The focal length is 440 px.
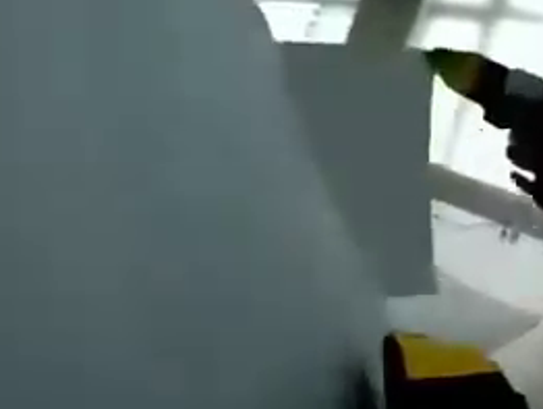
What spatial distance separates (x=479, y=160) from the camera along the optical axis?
8.282ft

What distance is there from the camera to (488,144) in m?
2.491

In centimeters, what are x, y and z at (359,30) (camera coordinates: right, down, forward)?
(72.1, -145.8, 341.9)

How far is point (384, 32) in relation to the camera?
322.5cm

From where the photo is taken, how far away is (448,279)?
20.20 inches

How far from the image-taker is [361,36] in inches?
133.71

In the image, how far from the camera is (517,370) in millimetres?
278

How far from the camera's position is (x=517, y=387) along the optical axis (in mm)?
249

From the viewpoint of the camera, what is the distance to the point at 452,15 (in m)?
2.779

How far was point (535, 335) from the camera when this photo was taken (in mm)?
372
